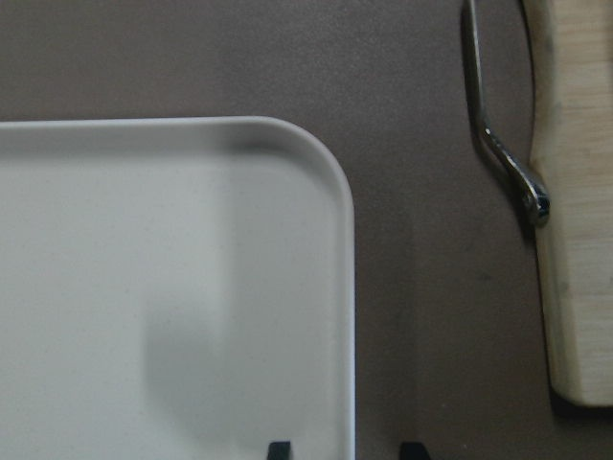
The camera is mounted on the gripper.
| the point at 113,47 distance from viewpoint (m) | 0.168 |
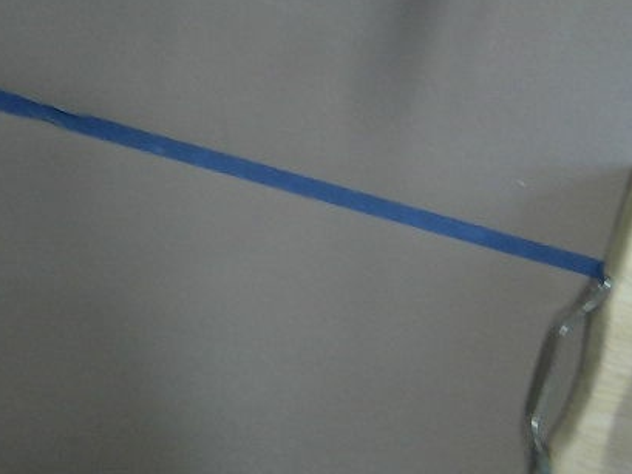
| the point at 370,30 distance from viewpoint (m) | 0.348 |
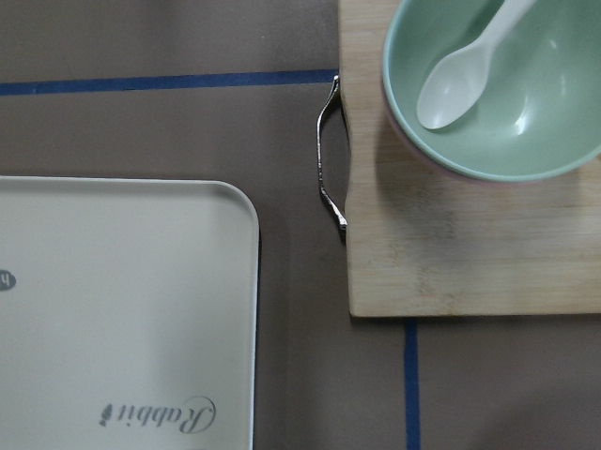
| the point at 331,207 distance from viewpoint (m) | 0.315 |
